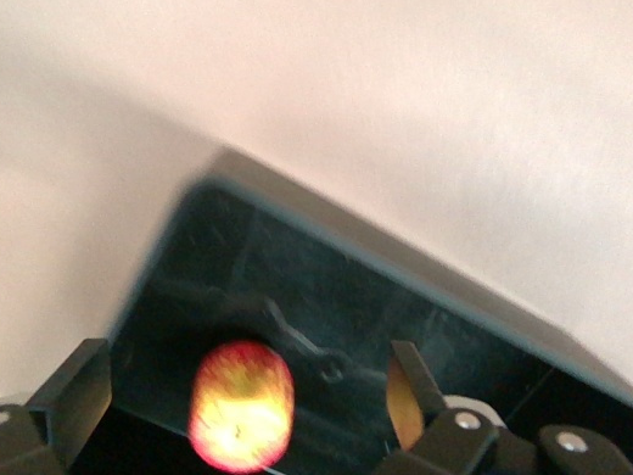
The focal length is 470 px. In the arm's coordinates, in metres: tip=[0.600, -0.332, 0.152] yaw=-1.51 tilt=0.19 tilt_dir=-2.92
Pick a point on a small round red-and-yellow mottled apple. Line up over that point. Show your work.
Small round red-and-yellow mottled apple: at (240, 426)
Spot straight below the gripper: (254, 218)
Gap right in the image ≈ -0.012 m
Gap up in the image ≈ -0.110 m
Image right, in the arm's axes = (cos(yaw), sin(yaw)) = (cos(-1.51), sin(-1.51)) = (0.061, -0.998)
Image up, in the arm's axes = (-sin(yaw), cos(yaw)) = (0.998, 0.061)
Move = gap right * image right + gap up * image up = -0.012 * (0.061, -0.998) + (-0.110) * (0.998, 0.061) = (-0.111, 0.005) m
Target = tip + move = (0.600, -0.332) + (-0.111, 0.005) = (0.489, -0.327) m
Length of the move = sqrt((-0.111)^2 + 0.005^2) = 0.111 m
Lined up before moving (within 0.02 m)? 0.111 >= 0.02, so no
